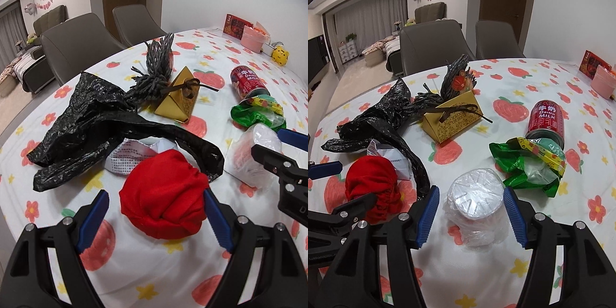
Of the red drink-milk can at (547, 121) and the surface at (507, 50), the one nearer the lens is the red drink-milk can at (547, 121).
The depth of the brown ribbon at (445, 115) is 196 millimeters.
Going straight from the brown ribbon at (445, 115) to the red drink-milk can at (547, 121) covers 147 millimeters.
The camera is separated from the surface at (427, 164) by 211 millimeters.
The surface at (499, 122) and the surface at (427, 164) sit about 149 millimeters from each other.
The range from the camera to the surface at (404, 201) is 179 millimeters.
